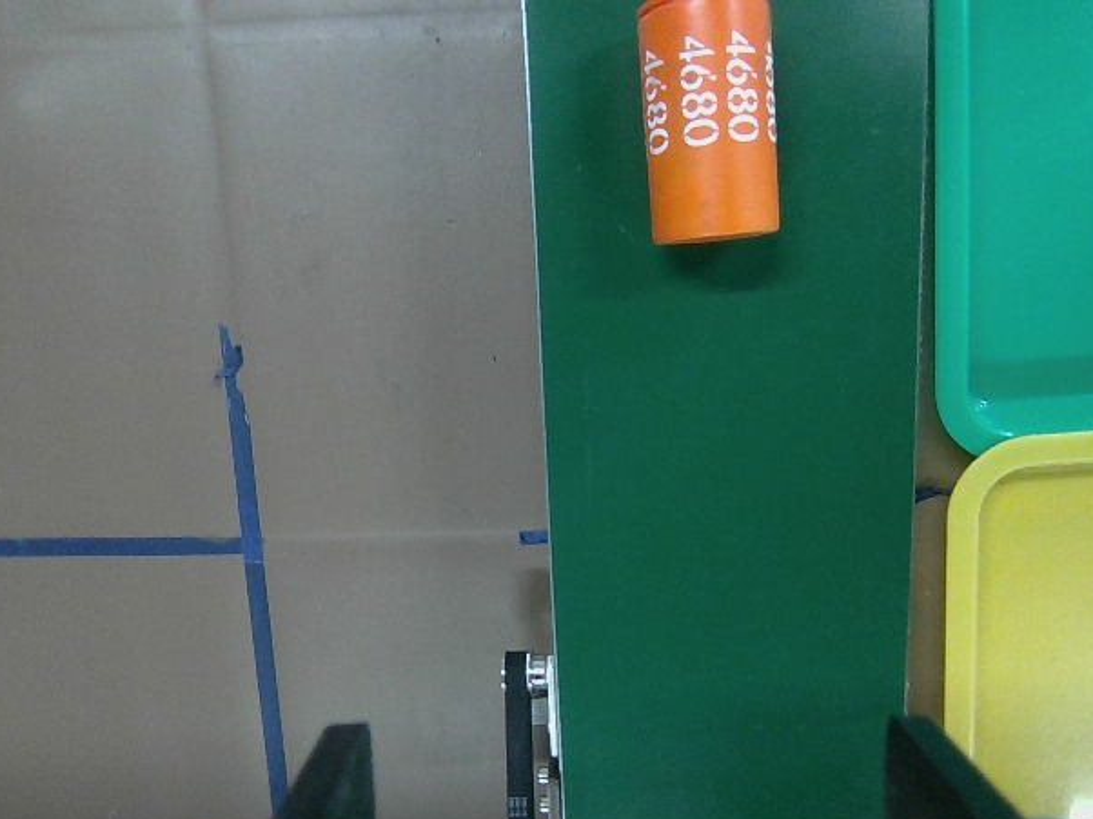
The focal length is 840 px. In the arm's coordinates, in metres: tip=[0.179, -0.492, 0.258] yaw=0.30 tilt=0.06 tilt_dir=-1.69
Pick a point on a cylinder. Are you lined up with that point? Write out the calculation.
Cylinder: at (707, 49)
Spot straight below the gripper: (605, 512)
Error right in the image ≈ 0.034 m
Error up in the image ≈ 0.166 m
Image right, in the arm's axes = (cos(yaw), sin(yaw)) = (cos(0.30), sin(0.30)) = (0.955, 0.296)
Image up, in the arm's axes = (-sin(yaw), cos(yaw)) = (-0.296, 0.955)
Move = error right × image right + error up × image up = 0.034 × (0.955, 0.296) + 0.166 × (-0.296, 0.955) = (-0.017, 0.169) m
Target = tip + move = (0.179, -0.492) + (-0.017, 0.169) = (0.162, -0.323) m
Length of the move = √((-0.017)² + 0.169²) = 0.170 m
Lined up (within 0.02 m)? 0.170 ≥ 0.02, so no
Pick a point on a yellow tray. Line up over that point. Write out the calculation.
Yellow tray: at (1041, 700)
Spot straight below the gripper: (605, 512)
Error right in the image ≈ 0.223 m
Error up in the image ≈ -0.117 m
Image right, in the arm's axes = (cos(yaw), sin(yaw)) = (cos(0.30), sin(0.30)) = (0.955, 0.296)
Image up, in the arm's axes = (-sin(yaw), cos(yaw)) = (-0.296, 0.955)
Move = error right × image right + error up × image up = 0.223 × (0.955, 0.296) + (-0.117) × (-0.296, 0.955) = (0.248, -0.046) m
Target = tip + move = (0.179, -0.492) + (0.248, -0.046) = (0.427, -0.538) m
Length of the move = √(0.248² + (-0.046)²) = 0.252 m
Lined up already (within 0.02 m)? 0.252 ≥ 0.02, so no
